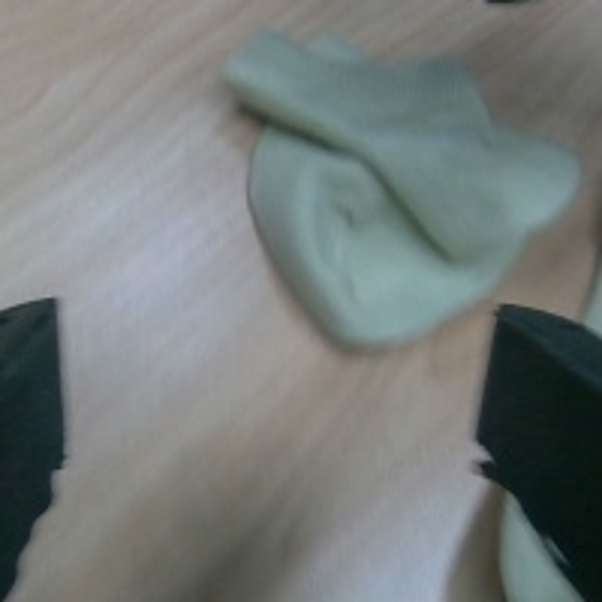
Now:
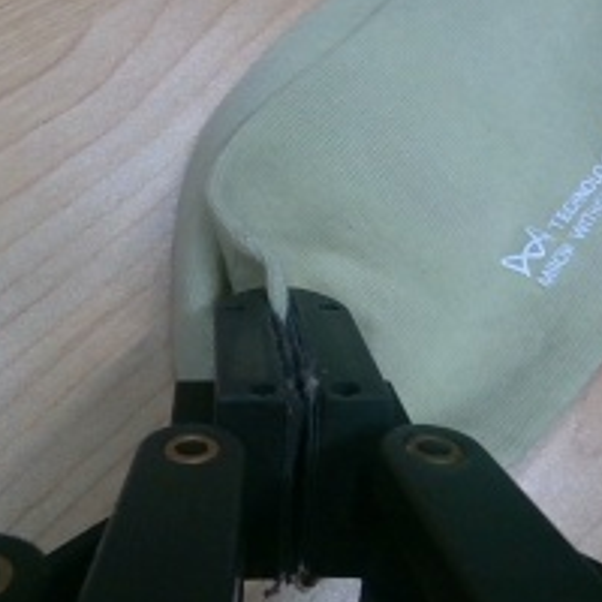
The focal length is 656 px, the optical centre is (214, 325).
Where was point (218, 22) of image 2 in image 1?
[146, 83]
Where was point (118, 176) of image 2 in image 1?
[71, 186]
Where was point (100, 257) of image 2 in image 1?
[57, 241]
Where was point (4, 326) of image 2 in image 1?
out of view
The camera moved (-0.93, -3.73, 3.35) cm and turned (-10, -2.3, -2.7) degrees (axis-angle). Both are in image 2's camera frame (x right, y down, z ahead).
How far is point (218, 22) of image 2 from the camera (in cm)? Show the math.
Same point in image 1: (146, 83)
Lens distortion: small
With the camera's turn undone = (146, 83) rotated by (10, 2.3, 2.7) degrees = (183, -59)
Parallax in y = -59 - 22 = -81 px
Pixels from centre = -59 - 325 = -384 px
Depth = (focal length * move down - pixels from centre * move ahead) / parallax = (656 * (-3.73) - (-384) * 3.35) / (-81) = (-2446.88 - (-1286.4)) / (-81) = -1160.48 / (-81) = 14.3 cm
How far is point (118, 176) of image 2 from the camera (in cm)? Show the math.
Same point in image 1: (71, 186)
Lens distortion: small
With the camera's turn undone = (71, 186) rotated by (10, 2.3, 2.7) degrees = (101, 56)
Parallax in y = 56 - 176 = -120 px
Pixels from centre = 56 - 325 = -269 px
Depth = (focal length * move down - pixels from centre * move ahead) / parallax = (656 * (-3.73) - (-269) * 3.35) / (-120) = (-2446.88 - (-901.15)) / (-120) = -1545.73 / (-120) = 12.9 cm
